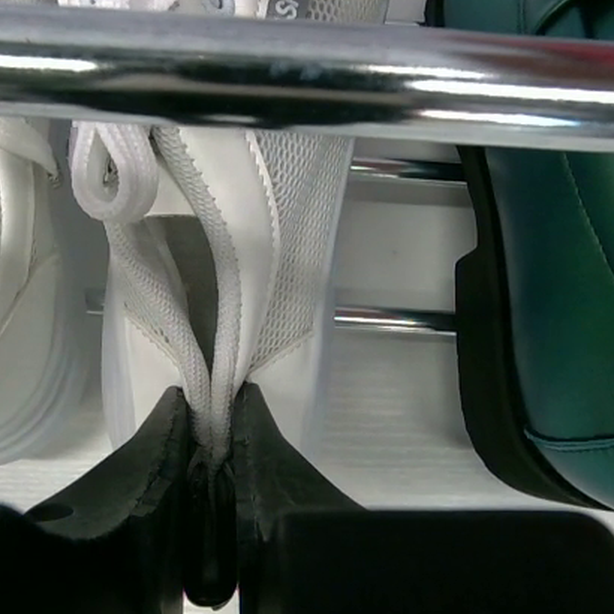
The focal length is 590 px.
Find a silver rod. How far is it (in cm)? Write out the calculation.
Pixel: (399, 83)
Endpoints: (230, 124), (236, 20)
Size in pixels = √((236 − 230)² + (124 − 20)²) = 104 px
Actual size ≈ 1.1 cm
Distance = focal length × actual size / size in pixels = 590 × 1.1 / 104 = 6.2 cm
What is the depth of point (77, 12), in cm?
6.3
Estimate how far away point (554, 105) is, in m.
0.07
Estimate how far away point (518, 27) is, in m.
0.17
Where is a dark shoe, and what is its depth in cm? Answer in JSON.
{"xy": [584, 288], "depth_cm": 14.2}
